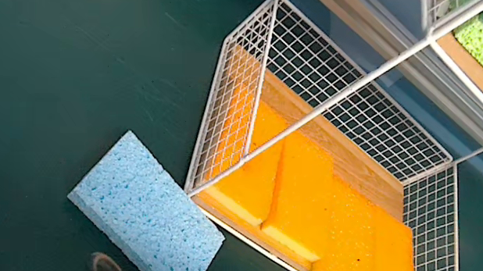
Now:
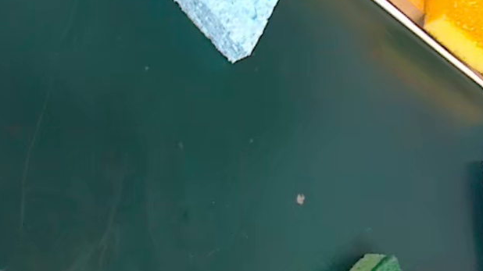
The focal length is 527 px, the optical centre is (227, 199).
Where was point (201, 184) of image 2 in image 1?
out of view
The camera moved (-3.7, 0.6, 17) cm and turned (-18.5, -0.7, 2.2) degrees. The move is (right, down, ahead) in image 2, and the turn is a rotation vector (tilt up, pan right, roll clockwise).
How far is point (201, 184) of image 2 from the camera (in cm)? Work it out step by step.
Same point in image 1: out of view, so can't triangulate
Depth: about 23.4 cm
